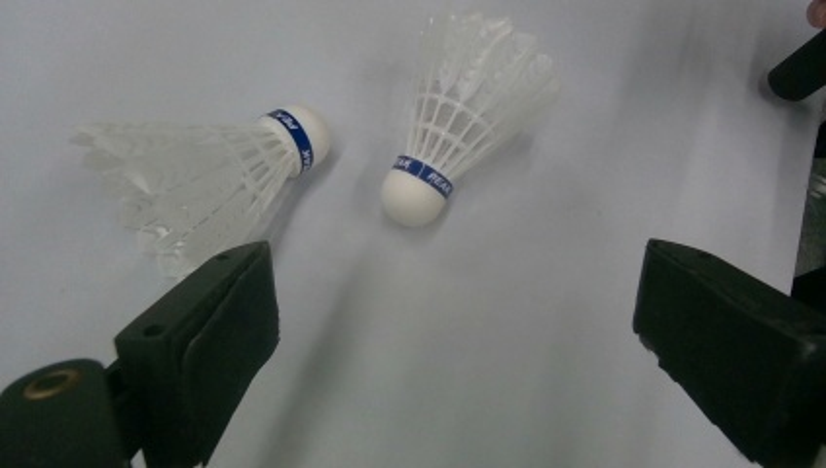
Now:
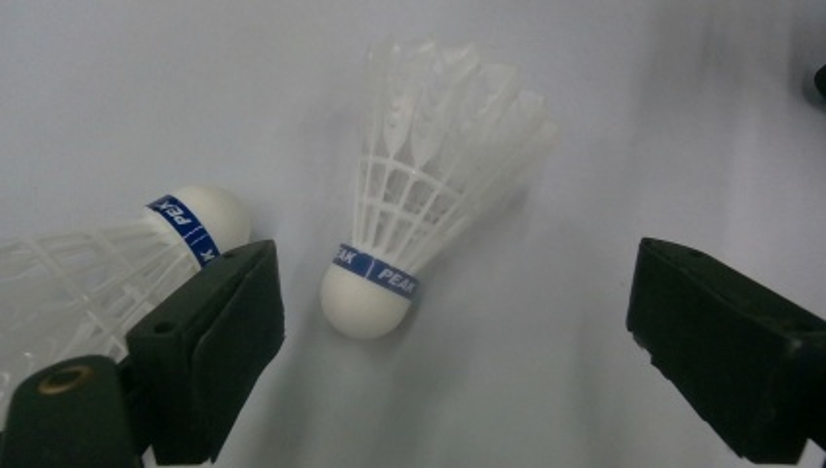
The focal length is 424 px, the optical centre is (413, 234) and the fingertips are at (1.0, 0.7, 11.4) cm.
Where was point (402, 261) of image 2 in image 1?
[444, 170]
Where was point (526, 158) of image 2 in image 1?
[538, 104]
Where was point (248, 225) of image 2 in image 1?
[329, 140]
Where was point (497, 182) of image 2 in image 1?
[515, 119]
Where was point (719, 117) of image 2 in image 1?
[689, 100]
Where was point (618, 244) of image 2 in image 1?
[601, 187]
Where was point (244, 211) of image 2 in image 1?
[327, 129]
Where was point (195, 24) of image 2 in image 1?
out of view
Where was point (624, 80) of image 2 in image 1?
[617, 62]
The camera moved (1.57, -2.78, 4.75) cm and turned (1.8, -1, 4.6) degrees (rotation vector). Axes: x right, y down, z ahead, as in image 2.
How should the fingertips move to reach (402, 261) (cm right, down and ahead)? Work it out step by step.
In image 1: (444, 170)
Lens distortion: small
Without the rotation = (444, 170) rotated by (-1.8, 1, -4.6) degrees = (447, 181)
Parallax in y = 181 - 261 = -80 px
Pixels from centre = 181 - 234 = -53 px
Depth = (focal length · move down - pixels from centre · move ahead) / parallax = (424 · (-2.78) - (-53) · 4.75) / (-80) = (-1178.72 - (-251.75)) / (-80) = -926.97 / (-80) = 11.6 cm
Right of the camera = (x - centre x) · depth / focal length = (402 - 413) · 11.6 / 424 = -0.3 cm
Down from the camera = (y - centre y) · depth / focal length = (261 - 234) · 11.6 / 424 = 0.7 cm
Offset = (right, down, depth) - fingertips = (-0.3, 0.7, 11.6) - (1.0, 0.7, 11.4) = (-1.3, 0.0, 0.2) cm
Would closing now pinch that exact spot? yes
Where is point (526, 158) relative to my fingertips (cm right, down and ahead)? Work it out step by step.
In image 1: (538, 104)
Lens distortion: small
Without the rotation = (538, 104) rotated by (-1.8, 1, -4.6) degrees = (535, 108)
Parallax in y = 108 - 158 = -50 px
Pixels from centre = 108 - 234 = -126 px
Depth = (focal length · move down - pixels from centre · move ahead) / parallax = (424 · (-2.78) - (-126) · 4.75) / (-50) = (-1178.72 - (-598.5)) / (-50) = -580.22 / (-50) = 11.6 cm
Right of the camera = (x - centre x) · depth / focal length = (526 - 413) · 11.6 / 424 = 3.1 cm
Down from the camera = (y - centre y) · depth / focal length = (158 - 234) · 11.6 / 424 = -2.1 cm
Offset = (right, down, depth) - fingertips = (3.1, -2.1, 11.6) - (1.0, 0.7, 11.4) = (2.1, -2.8, 0.2) cm
Would closing now pinch that exact spot? no
